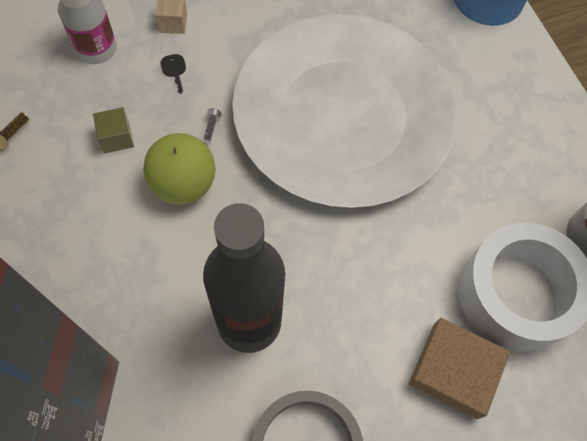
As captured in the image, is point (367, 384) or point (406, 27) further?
point (406, 27)

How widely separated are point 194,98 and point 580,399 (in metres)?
0.48

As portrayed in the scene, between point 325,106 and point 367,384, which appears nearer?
point 367,384

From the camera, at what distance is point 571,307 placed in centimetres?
56.6

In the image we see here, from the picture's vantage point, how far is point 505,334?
1.858 ft

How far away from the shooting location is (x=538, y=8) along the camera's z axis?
61.95 inches

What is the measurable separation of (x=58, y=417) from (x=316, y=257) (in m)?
0.28

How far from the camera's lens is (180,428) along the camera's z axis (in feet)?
1.84

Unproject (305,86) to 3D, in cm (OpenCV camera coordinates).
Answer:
(1.3, -14.4, 69.6)

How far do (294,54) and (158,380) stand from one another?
36.6 centimetres

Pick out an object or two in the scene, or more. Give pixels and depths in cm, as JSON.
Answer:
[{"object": "block", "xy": [113, 130], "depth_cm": 63.6}, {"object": "plate", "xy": [345, 110], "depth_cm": 68.6}, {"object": "bolt", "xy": [212, 119], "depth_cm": 66.9}]

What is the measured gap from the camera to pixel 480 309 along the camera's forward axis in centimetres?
57.0

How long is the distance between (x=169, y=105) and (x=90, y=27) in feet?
0.35

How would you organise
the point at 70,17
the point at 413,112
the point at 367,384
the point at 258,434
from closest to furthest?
the point at 258,434 < the point at 367,384 < the point at 70,17 < the point at 413,112

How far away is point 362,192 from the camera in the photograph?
2.086 ft

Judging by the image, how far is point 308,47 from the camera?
70.7cm

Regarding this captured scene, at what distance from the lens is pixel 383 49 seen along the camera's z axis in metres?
0.71

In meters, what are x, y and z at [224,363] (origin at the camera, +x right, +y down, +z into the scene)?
(-0.062, 0.129, 0.583)
